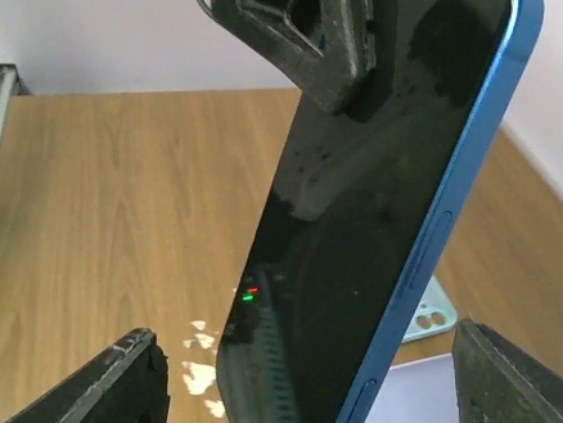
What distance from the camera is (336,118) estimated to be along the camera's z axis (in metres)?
0.132

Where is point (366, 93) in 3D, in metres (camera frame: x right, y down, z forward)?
(0.021, -0.029, 0.120)

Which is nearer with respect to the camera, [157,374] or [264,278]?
[157,374]

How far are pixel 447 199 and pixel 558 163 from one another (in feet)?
2.338

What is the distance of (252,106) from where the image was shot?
2.369 ft

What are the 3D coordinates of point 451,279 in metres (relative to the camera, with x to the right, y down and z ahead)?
(0.188, 0.075, 0.549)

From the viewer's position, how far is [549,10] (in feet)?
2.242

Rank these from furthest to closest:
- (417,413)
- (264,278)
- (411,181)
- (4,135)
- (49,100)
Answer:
(49,100) > (4,135) > (417,413) > (264,278) > (411,181)

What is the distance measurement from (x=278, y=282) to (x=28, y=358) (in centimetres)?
37.1

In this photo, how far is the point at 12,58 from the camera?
701mm

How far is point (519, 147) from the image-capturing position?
29.16 inches

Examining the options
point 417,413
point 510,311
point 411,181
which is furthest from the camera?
point 510,311

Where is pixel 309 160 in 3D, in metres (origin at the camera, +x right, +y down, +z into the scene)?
(0.008, -0.015, 0.144)

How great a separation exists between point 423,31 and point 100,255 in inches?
18.59

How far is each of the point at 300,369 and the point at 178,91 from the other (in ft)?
2.120

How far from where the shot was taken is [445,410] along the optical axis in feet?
0.273

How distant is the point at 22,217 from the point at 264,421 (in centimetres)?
47.5

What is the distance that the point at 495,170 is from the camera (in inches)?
27.25

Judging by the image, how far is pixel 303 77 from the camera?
0.437ft

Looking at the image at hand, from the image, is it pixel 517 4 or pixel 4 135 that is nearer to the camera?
pixel 517 4

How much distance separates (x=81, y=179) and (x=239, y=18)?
47.9 cm

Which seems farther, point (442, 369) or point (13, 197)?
point (13, 197)

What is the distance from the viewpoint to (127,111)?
26.76 inches
